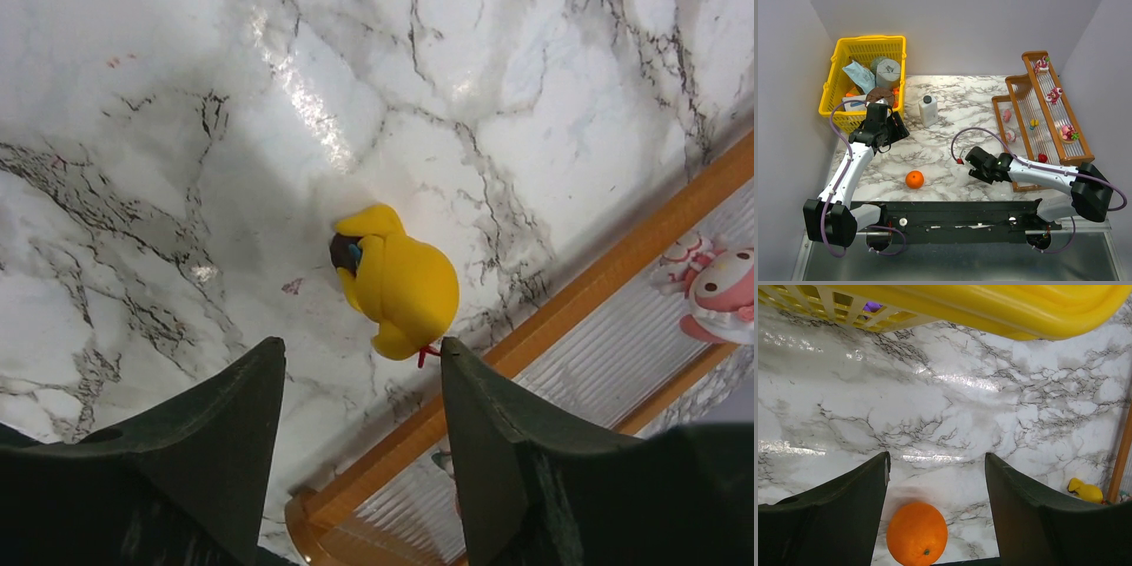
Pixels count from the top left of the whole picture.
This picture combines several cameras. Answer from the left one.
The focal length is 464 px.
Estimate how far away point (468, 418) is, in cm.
10.0
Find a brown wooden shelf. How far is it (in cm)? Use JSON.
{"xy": [589, 277], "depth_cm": 22.4}
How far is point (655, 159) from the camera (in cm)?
23.2
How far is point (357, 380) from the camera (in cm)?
22.2
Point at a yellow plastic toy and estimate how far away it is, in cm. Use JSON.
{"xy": [395, 283], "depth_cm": 14.1}
